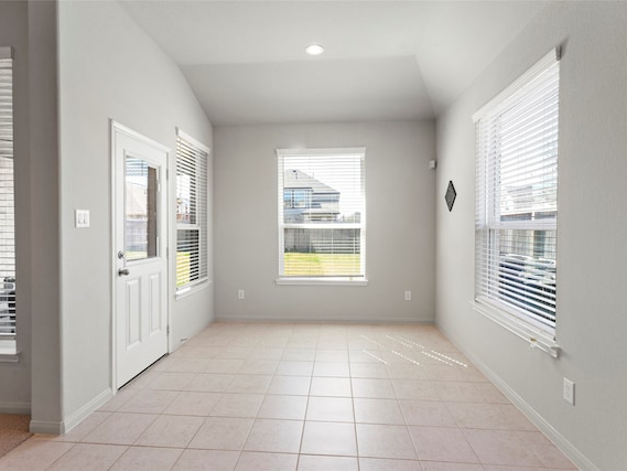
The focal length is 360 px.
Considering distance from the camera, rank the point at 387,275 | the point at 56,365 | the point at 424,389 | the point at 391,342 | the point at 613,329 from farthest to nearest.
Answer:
the point at 387,275, the point at 391,342, the point at 424,389, the point at 56,365, the point at 613,329

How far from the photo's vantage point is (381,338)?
411 centimetres

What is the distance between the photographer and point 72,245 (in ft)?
7.53

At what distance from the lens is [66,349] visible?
7.37ft

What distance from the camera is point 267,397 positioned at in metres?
2.68

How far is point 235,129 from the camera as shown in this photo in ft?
15.8

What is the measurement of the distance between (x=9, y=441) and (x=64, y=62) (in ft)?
7.66

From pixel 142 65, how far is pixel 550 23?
10.1ft

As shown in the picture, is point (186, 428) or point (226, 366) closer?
point (186, 428)

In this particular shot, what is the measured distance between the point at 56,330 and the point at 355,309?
11.0 ft

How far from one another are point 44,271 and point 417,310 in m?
4.00

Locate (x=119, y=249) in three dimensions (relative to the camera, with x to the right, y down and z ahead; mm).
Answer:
(-1515, 112, 2793)

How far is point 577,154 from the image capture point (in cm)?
191

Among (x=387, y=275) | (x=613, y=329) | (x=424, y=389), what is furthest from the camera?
(x=387, y=275)

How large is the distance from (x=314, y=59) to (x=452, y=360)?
3333 millimetres

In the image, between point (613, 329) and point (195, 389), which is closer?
point (613, 329)

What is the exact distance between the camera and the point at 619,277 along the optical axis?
5.33 ft

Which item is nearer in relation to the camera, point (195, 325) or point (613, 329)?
point (613, 329)

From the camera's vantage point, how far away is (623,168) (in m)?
1.61

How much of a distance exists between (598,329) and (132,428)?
273 centimetres

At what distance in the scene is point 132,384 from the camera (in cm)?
291

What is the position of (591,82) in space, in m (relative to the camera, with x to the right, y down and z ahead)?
(1.42, -0.78, 1.81)

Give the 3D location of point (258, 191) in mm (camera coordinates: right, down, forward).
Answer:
(-743, -596, 4816)
